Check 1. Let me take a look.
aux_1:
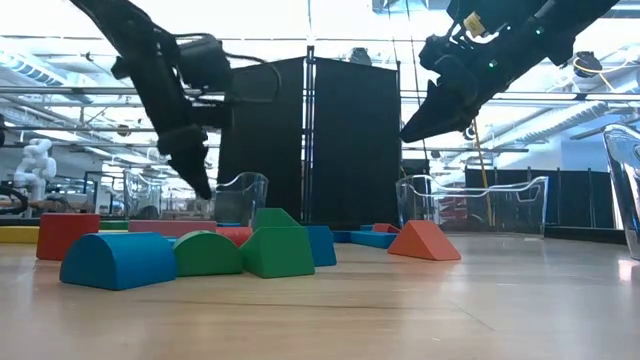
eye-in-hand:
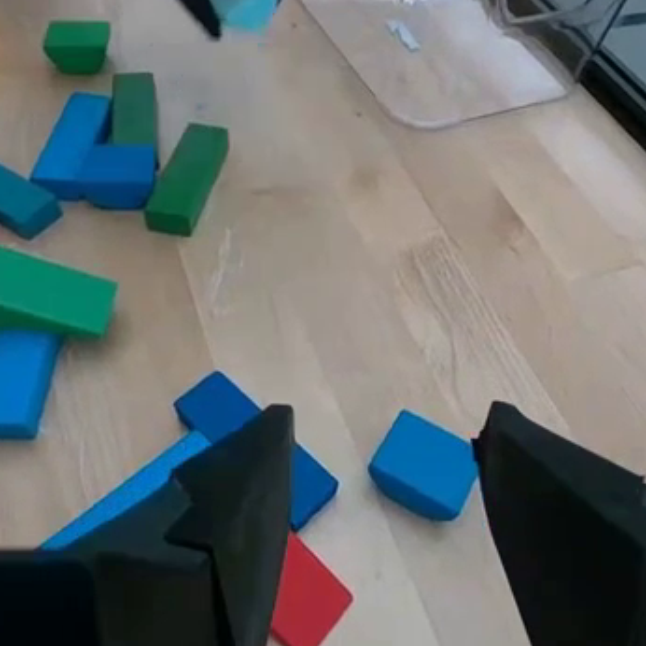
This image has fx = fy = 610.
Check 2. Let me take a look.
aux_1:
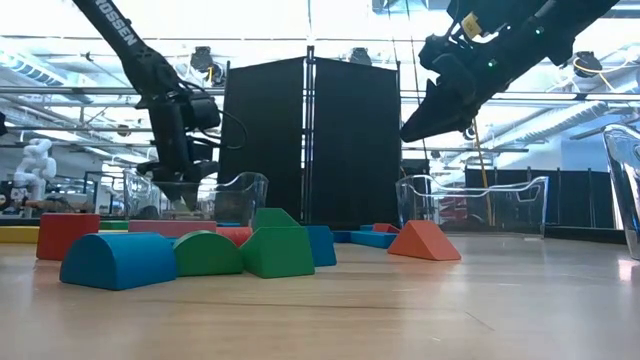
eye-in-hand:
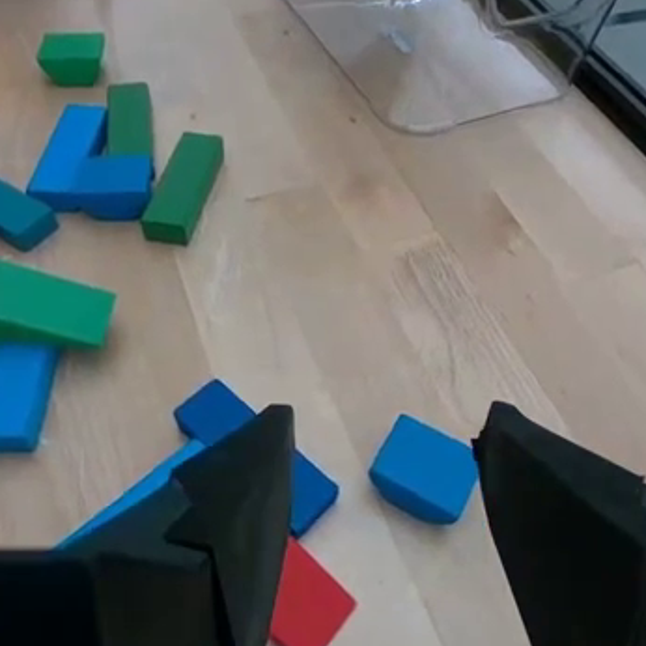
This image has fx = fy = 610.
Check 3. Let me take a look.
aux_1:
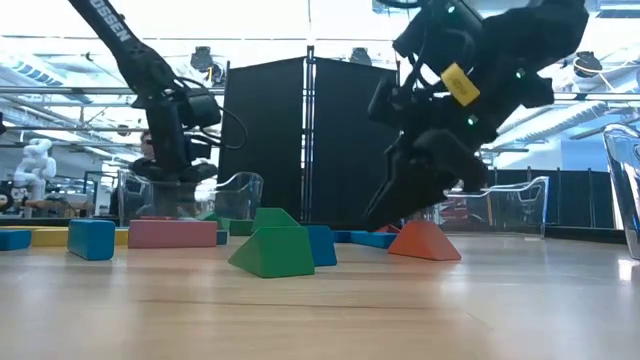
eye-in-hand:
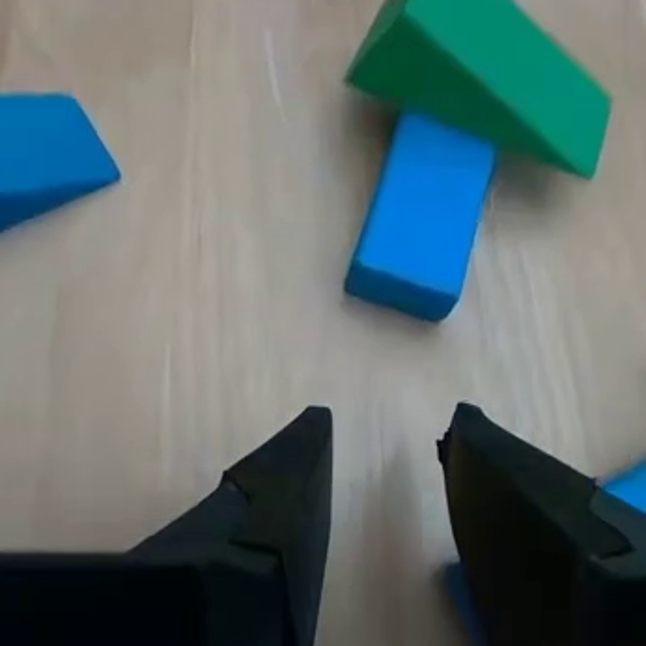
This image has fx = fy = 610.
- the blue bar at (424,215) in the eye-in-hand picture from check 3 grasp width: 2.4cm.
